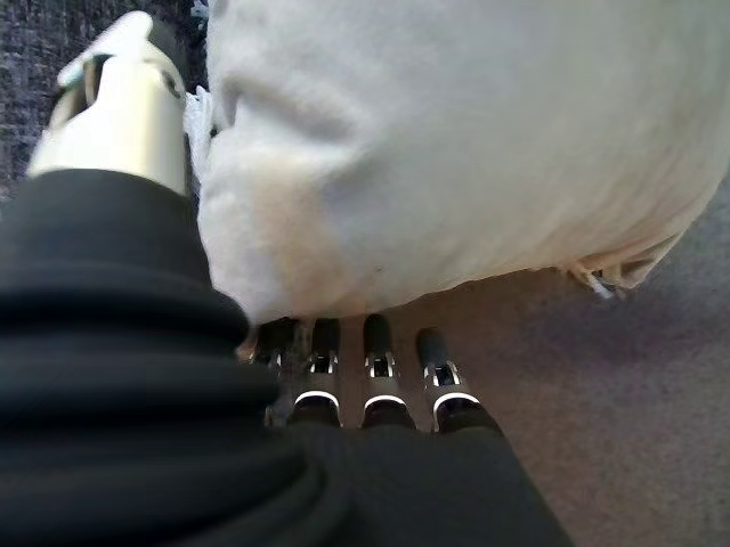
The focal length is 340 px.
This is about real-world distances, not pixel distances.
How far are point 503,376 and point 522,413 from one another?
0.043 metres

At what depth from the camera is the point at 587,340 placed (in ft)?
1.038

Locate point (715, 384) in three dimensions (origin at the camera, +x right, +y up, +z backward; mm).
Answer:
(308, -86, -261)

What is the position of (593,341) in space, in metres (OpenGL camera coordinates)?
(0.242, -0.059, -0.314)

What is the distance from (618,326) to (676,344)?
0.041 meters

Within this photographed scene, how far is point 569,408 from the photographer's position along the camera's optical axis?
0.338 meters

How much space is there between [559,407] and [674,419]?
0.089 m

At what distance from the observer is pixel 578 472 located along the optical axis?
0.343 m

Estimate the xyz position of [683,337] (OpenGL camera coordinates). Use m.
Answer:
(0.287, -0.049, -0.270)

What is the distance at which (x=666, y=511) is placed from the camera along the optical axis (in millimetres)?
297

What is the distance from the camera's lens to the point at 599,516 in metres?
0.337

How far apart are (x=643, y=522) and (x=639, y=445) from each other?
8.3cm

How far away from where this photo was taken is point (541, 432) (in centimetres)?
36.1

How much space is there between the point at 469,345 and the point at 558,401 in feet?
0.326

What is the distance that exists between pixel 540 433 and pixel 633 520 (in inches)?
4.24

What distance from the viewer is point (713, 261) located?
24.9 centimetres

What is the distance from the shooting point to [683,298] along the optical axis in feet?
0.869

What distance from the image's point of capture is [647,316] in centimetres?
28.3
